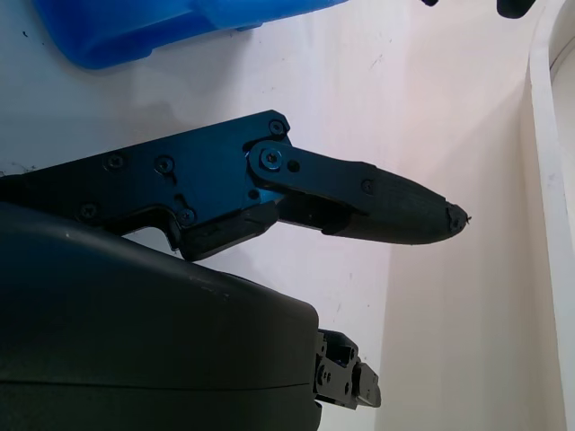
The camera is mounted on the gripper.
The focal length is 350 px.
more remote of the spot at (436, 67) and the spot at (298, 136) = the spot at (436, 67)
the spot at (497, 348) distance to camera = 0.756 meters
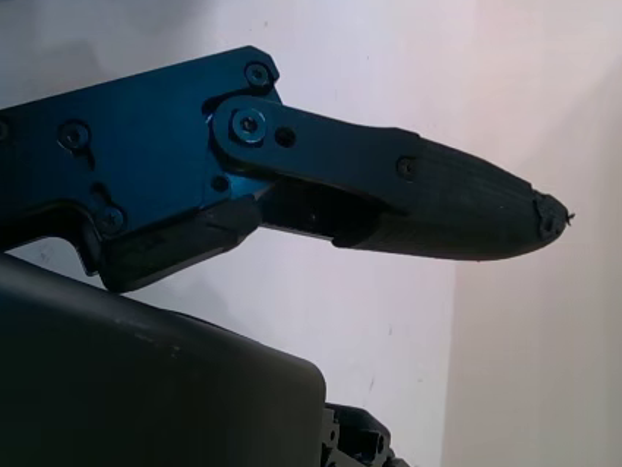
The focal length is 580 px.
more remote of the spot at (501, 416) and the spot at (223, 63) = the spot at (501, 416)
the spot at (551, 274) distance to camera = 0.867 meters
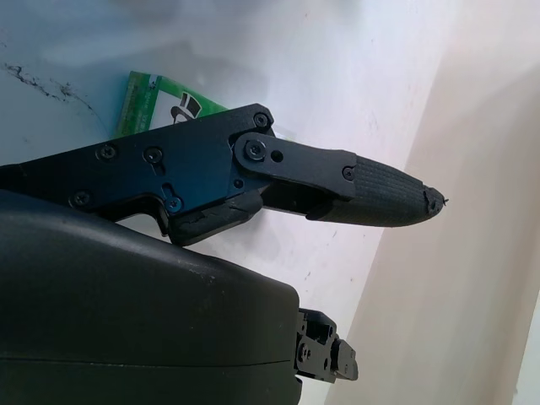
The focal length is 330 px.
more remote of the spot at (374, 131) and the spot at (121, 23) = the spot at (374, 131)
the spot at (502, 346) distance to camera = 0.725 meters
